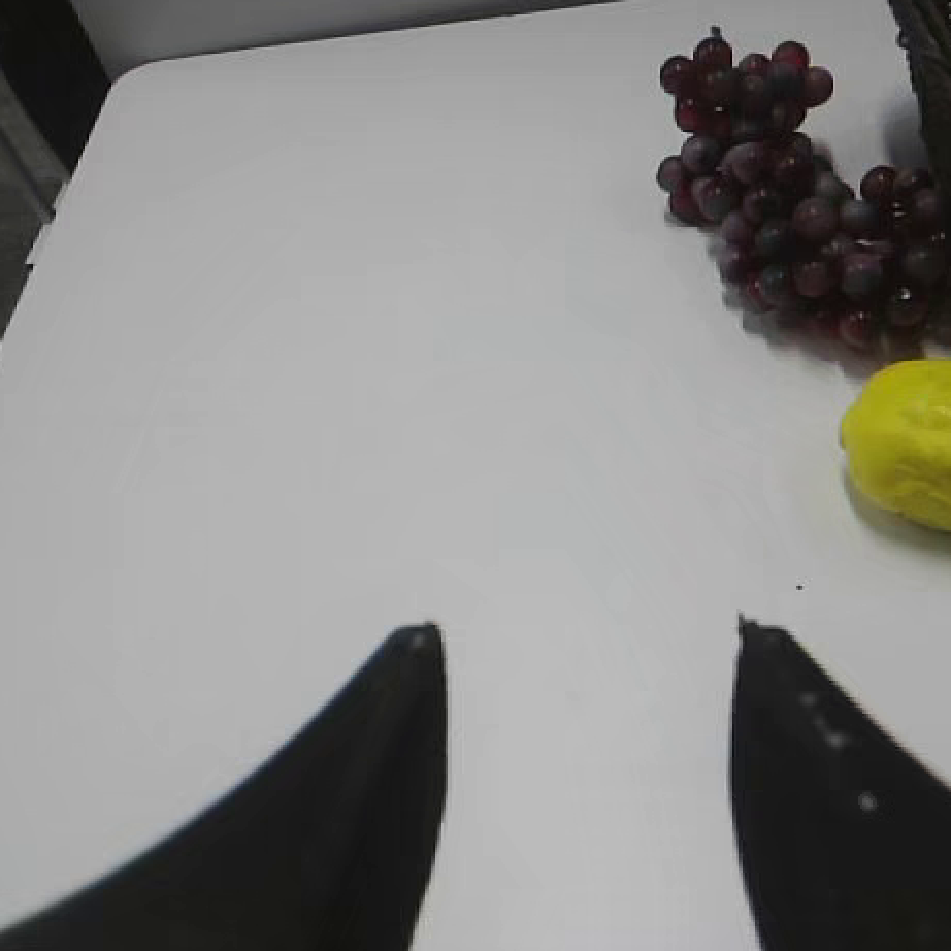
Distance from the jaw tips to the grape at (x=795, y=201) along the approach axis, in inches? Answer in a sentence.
Projected onto the approach axis, the distance from the fingertips to the grape at (x=795, y=201) comes to 15.2 in.
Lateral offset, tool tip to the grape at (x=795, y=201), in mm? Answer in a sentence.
The horizontal offset in the image from the tool tip to the grape at (x=795, y=201) is 103 mm right.
